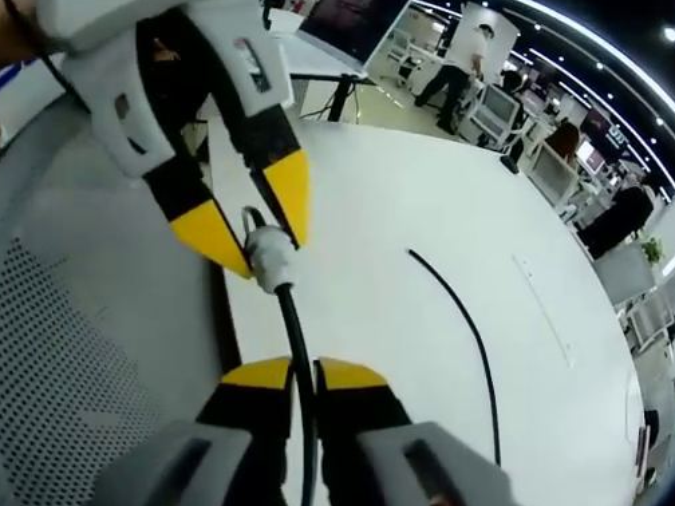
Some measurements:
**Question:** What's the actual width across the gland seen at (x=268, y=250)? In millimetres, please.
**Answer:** 19

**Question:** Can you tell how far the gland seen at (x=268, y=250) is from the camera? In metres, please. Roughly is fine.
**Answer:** 0.12

